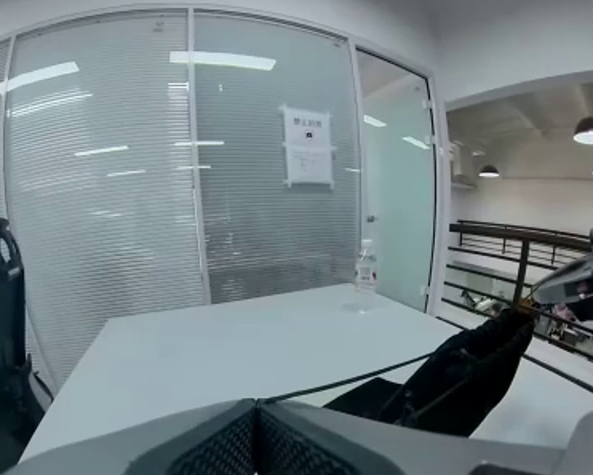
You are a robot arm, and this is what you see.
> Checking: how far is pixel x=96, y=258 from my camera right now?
989 millimeters or so.
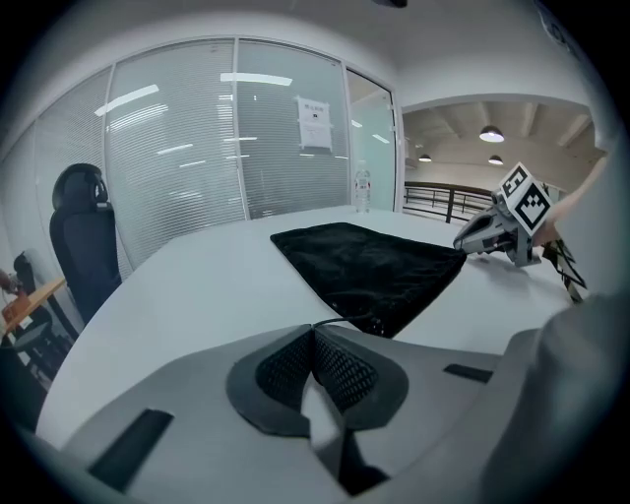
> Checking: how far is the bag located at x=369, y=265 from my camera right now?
207 millimeters or so.
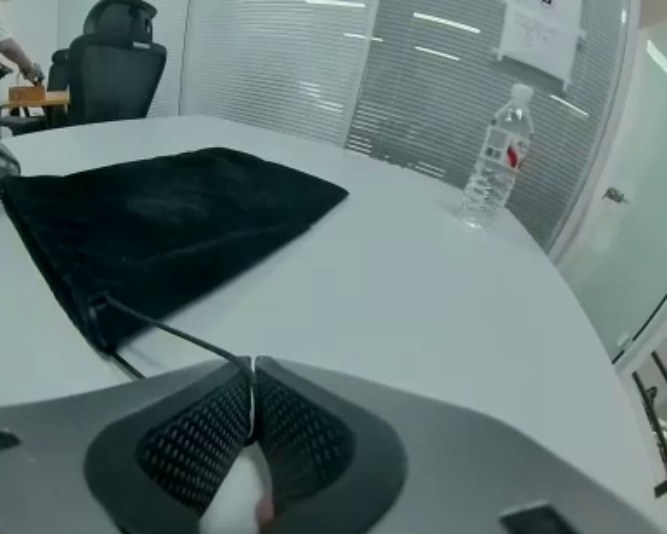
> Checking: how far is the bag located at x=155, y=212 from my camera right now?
184 millimeters or so.
